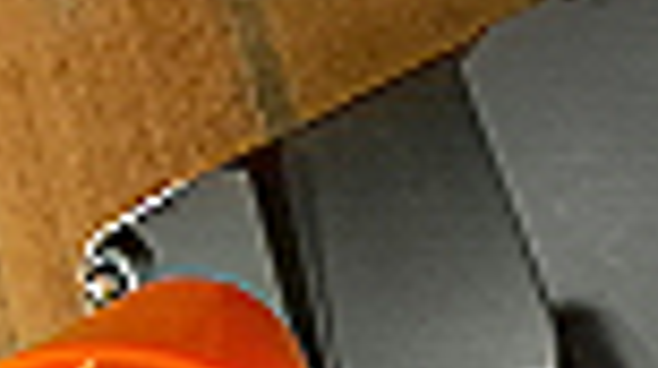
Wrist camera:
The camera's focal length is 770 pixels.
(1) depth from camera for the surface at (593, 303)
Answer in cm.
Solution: 47.4
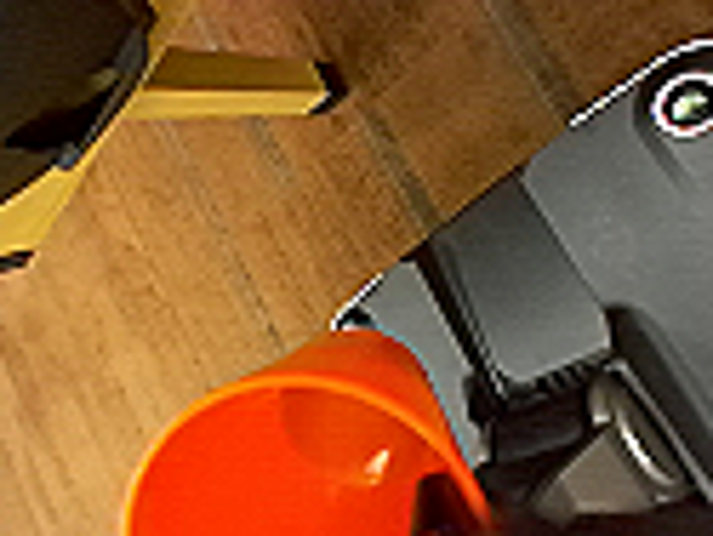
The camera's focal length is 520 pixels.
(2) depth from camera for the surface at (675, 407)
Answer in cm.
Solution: 47.8
